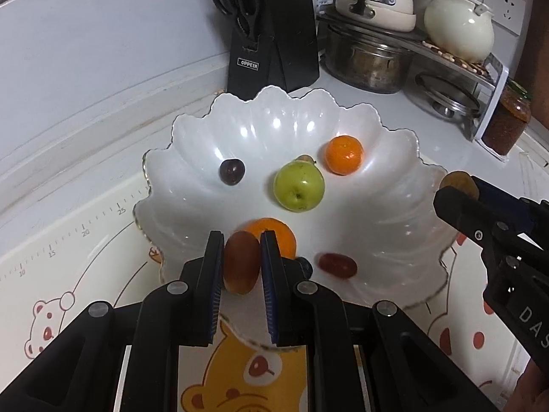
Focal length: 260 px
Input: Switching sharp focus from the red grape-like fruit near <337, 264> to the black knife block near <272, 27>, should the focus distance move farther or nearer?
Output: Farther.
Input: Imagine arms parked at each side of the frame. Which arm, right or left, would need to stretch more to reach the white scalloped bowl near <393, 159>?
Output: Left.
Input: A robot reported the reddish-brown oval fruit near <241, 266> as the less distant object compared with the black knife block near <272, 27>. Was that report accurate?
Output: Yes.
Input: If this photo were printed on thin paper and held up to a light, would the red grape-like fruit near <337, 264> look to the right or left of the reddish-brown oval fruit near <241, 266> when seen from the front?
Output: Right.
